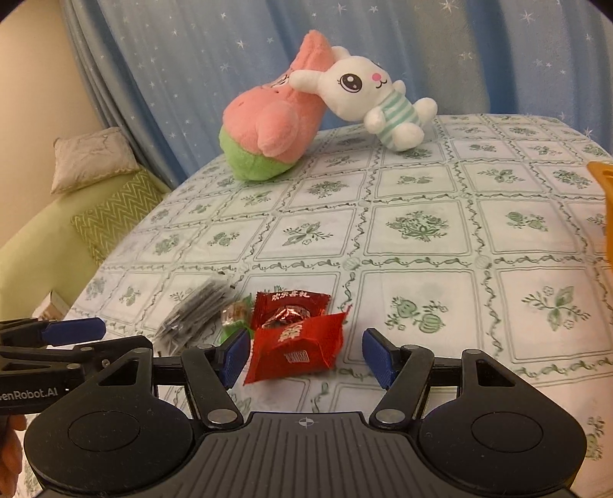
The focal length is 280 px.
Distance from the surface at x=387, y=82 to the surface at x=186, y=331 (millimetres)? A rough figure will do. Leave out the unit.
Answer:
371
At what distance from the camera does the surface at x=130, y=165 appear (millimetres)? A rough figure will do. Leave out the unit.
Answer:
1050
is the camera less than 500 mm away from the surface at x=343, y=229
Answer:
Yes.
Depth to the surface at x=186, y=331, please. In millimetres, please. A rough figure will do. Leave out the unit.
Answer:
194
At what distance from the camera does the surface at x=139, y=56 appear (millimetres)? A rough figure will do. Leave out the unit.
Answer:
788
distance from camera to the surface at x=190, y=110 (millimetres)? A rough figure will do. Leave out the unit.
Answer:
900
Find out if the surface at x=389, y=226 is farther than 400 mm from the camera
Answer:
No.
